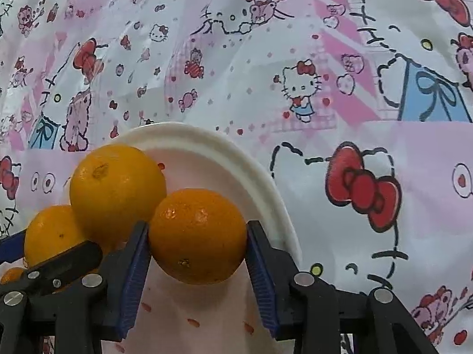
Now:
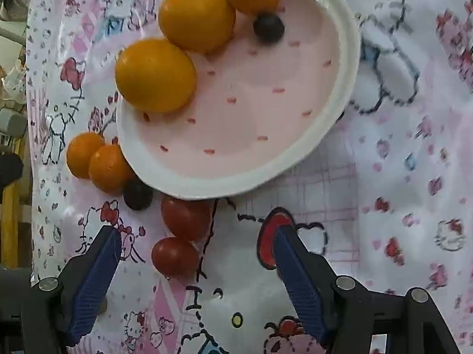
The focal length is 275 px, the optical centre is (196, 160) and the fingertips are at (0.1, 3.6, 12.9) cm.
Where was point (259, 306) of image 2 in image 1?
out of view
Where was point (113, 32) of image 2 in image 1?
[45, 144]
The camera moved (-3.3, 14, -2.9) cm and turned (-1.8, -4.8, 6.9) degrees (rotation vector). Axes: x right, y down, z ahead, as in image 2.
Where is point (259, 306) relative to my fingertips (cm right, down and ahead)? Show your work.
Same point in image 1: out of view, so can't triangulate
Depth by eye ≈ 14.3 cm
Right of the camera ≈ 3.7 cm
Down from the camera ≈ 8.7 cm
From the fingertips = (right, down, depth) - fingertips = (3.7, 8.7, 14.3) - (0.1, 3.6, 12.9) = (3.6, 5.1, 1.4) cm
Would the fingertips close on that exact spot? no
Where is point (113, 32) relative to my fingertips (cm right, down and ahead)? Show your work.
Same point in image 1: (45, 144)
Lens distortion: too large to triangulate
Depth by eye ≈ 28.2 cm
Right of the camera ≈ -9.6 cm
Down from the camera ≈ -14.7 cm
From the fingertips = (right, down, depth) - fingertips = (-9.6, -14.7, 28.2) - (0.1, 3.6, 12.9) = (-9.7, -18.3, 15.3) cm
Would the fingertips close on that exact spot? no
